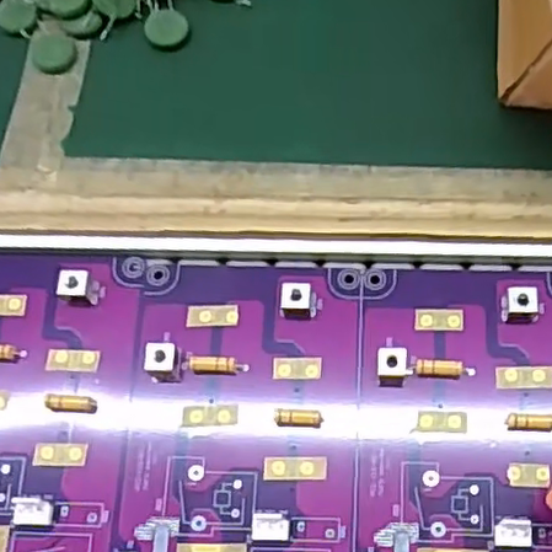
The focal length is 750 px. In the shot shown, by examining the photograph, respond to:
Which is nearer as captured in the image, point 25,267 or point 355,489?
point 355,489

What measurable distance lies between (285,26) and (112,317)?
0.139m

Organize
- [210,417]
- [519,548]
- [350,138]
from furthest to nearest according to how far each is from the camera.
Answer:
[350,138] > [210,417] > [519,548]

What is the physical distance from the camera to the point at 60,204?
0.990 ft

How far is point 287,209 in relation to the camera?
0.953ft

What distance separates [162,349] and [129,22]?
0.468 feet

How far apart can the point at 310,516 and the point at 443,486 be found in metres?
0.048

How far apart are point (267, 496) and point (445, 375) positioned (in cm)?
7.7

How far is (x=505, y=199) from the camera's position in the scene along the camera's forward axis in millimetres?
279

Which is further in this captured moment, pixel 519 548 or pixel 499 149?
pixel 499 149

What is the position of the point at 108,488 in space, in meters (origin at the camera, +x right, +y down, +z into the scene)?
(-0.059, 0.075, 0.268)

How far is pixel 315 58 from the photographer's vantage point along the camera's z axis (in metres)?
0.319

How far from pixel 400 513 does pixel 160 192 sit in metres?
0.149

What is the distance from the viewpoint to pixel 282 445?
0.265 m

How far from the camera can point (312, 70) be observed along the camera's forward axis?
0.318 meters

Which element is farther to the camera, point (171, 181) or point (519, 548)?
point (171, 181)

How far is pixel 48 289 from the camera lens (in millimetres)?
301

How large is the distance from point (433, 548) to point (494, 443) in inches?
1.71

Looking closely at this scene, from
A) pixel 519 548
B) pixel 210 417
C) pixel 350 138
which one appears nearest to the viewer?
pixel 519 548

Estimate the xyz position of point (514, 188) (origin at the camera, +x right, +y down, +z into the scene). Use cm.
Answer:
(8.9, -3.3, 28.0)

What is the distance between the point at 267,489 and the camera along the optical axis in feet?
0.856

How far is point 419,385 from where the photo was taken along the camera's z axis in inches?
10.59

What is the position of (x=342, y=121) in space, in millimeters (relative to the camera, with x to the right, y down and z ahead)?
(27, -60, 306)
